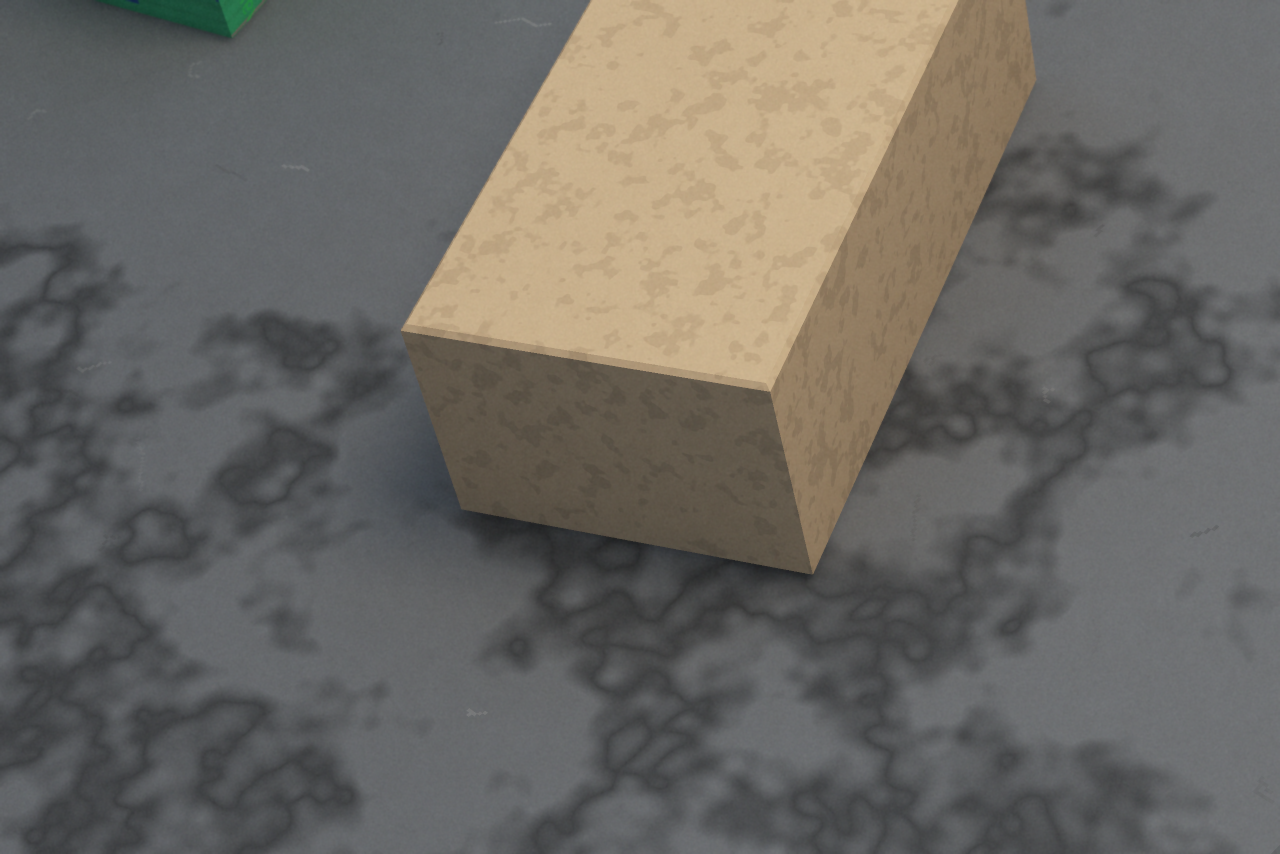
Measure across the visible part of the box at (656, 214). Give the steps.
Real span ≈ 7.1 cm
Opposite edges: (506, 147), (920, 334)
Span in the image = √((920 − 506)² + (334 − 147)²) = 454 px
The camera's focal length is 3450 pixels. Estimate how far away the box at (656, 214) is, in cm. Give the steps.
Depth = focal length × real span / span in the image = 3450 × 7.1 / 454 = 54.0 cm
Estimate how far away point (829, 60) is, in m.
0.527
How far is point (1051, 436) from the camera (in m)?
0.523
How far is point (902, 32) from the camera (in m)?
0.528
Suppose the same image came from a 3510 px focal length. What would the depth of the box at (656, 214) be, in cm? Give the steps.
Depth = focal length × real span / span in the image = 3510 × 7.1 / 454 = 54.9 cm
